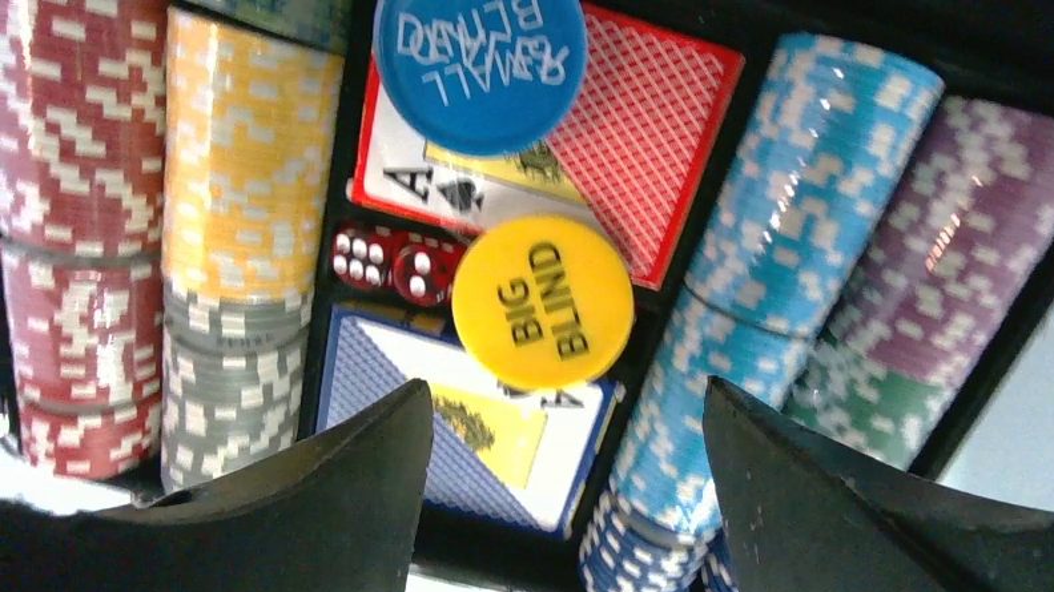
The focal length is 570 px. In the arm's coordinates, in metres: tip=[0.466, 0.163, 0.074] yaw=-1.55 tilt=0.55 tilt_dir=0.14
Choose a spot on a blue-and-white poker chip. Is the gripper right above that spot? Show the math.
Blue-and-white poker chip: at (479, 59)
Going straight down, the gripper lands at: (570, 366)
Error right in the picture ≈ -0.021 m
Error up in the picture ≈ 0.079 m
Picture right, in the arm's axes = (cos(yaw), sin(yaw)) = (cos(-1.55), sin(-1.55)) = (0.021, -1.000)
Picture up, in the arm's axes = (-sin(yaw), cos(yaw)) = (1.000, 0.021)
Move = error right × picture right + error up × picture up = -0.021 × (0.021, -1.000) + 0.079 × (1.000, 0.021) = (0.079, 0.023) m
New position = tip + move = (0.466, 0.163) + (0.079, 0.023) = (0.545, 0.186) m
Distance to move = √(0.079² + 0.023²) = 0.082 m
Lined up (within 0.02 m)? 0.082 ≥ 0.02, so no
